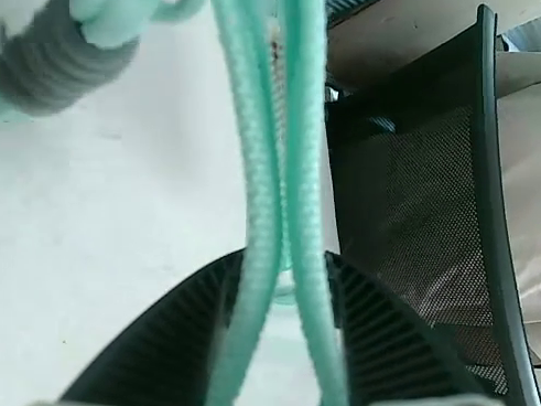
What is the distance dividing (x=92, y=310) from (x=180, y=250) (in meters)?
0.092

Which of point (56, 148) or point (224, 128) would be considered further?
point (224, 128)

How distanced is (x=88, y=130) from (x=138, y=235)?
0.087 metres

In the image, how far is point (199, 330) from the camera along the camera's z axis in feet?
0.345

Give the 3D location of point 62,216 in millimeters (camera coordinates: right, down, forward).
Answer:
(-141, 9, 348)

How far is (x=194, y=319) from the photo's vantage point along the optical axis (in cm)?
10.8

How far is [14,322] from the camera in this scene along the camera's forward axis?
309 mm

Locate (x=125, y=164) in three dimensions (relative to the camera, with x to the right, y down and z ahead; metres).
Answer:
(-0.114, -0.030, 0.399)

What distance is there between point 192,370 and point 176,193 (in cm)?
34.8

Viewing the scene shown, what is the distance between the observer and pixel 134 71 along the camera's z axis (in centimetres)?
43.0

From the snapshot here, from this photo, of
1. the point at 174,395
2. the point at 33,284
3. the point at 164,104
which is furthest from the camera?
the point at 164,104

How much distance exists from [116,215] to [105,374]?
30.1 cm

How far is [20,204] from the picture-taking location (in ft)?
1.069

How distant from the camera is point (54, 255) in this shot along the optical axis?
33.7cm

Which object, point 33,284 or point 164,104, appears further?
point 164,104

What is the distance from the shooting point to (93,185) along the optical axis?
0.372 meters

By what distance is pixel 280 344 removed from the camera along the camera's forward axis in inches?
19.81
